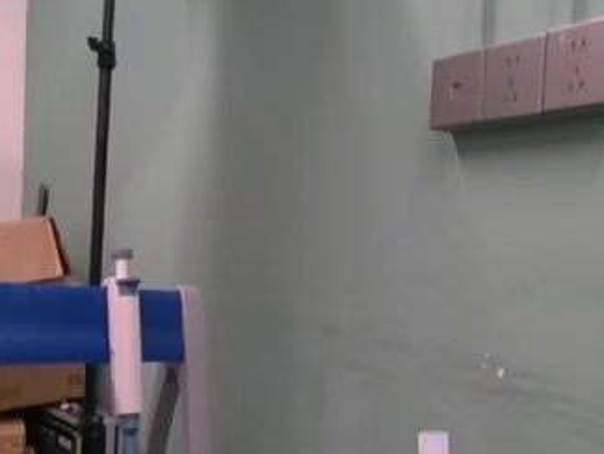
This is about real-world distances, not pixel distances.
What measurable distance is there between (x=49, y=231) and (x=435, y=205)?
3.875ft

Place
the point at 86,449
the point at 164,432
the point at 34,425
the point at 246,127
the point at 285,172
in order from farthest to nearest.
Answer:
the point at 34,425 → the point at 86,449 → the point at 246,127 → the point at 285,172 → the point at 164,432

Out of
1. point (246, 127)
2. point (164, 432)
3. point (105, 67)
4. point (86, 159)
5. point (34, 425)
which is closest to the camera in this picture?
point (164, 432)

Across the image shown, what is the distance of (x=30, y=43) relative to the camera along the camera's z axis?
2.588 meters

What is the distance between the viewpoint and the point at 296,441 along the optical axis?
3.860ft

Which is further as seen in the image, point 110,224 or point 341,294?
point 110,224

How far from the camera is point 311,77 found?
1207mm

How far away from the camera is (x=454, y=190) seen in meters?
0.923

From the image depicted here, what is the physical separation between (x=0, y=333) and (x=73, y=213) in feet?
5.340

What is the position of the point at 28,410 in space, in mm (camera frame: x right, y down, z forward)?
(-668, 453, 1842)

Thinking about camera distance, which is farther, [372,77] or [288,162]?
[288,162]

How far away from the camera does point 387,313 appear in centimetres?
101.2

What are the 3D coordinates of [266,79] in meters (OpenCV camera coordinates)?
(-0.057, -0.252, 1.323)

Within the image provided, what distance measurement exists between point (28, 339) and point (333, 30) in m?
0.722

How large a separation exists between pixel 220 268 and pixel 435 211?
23.04 inches

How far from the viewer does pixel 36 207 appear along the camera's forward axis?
2468 mm

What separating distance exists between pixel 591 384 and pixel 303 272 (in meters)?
0.556

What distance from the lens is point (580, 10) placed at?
2.581 feet

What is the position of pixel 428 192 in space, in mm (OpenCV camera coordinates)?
(167, -44, 962)

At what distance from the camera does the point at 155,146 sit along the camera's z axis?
170.0cm

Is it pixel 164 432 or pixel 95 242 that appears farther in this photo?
pixel 95 242

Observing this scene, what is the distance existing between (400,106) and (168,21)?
2.712 feet

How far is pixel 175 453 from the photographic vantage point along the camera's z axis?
149.9 cm
